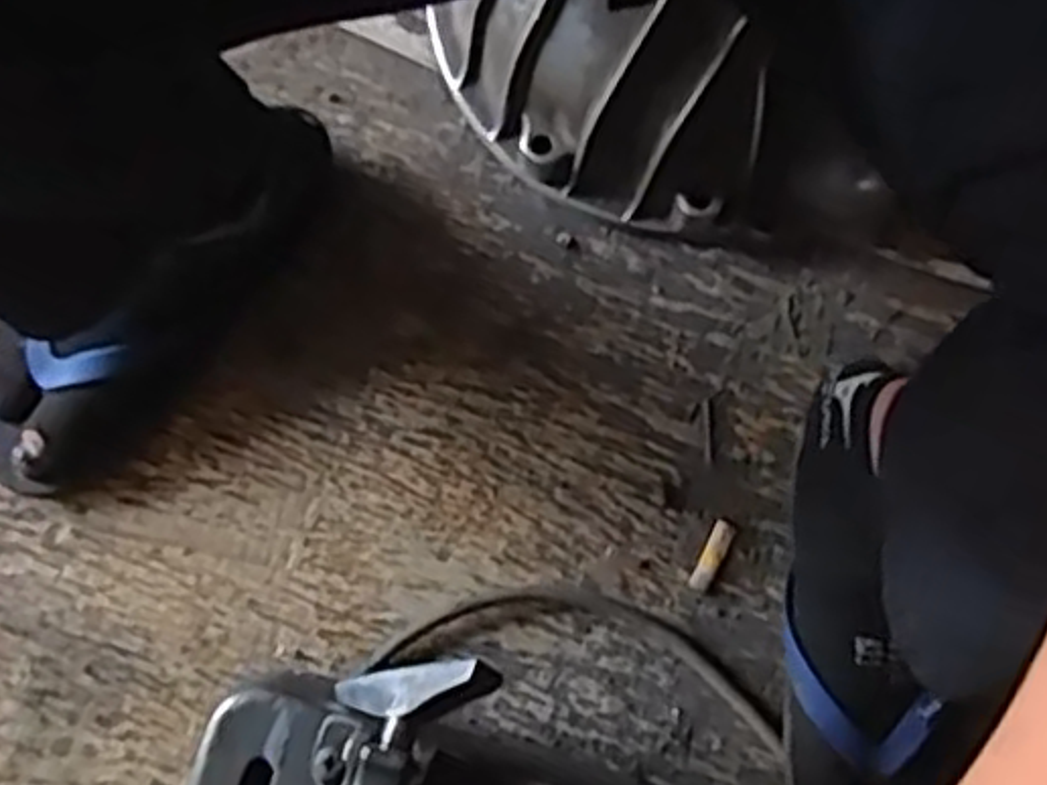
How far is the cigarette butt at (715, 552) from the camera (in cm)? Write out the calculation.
Edges: (729, 521), (696, 593)
Real size ≈ 4.5 cm
Size in pixels = sqrt((729 - 696)^2 + (593 - 521)^2) = 79 px
Focal length ≈ 1190 px
Distance = focal length * real size / size in pixels = 1190 * 4.5 / 79 = 67.8 cm
